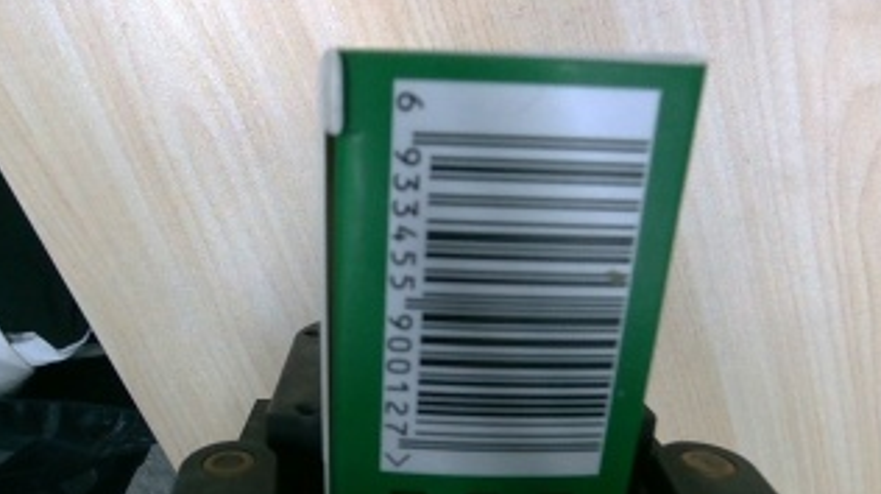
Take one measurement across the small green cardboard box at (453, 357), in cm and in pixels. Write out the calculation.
Physical size: about 3.4 cm
Opposite edges: (324, 356), (647, 360)
Size in the image = sqrt((647 - 324)^2 + (360 - 356)^2) = 323 px
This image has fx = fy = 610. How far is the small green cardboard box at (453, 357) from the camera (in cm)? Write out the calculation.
Depth = focal length * physical size / size in the image = 610 * 3.4 / 323 = 6.4 cm
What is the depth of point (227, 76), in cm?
17.7
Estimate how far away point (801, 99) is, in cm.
16.8
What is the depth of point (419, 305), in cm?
6.1
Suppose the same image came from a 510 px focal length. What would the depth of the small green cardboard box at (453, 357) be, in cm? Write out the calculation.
Depth = focal length * physical size / size in the image = 510 * 3.4 / 323 = 5.4 cm
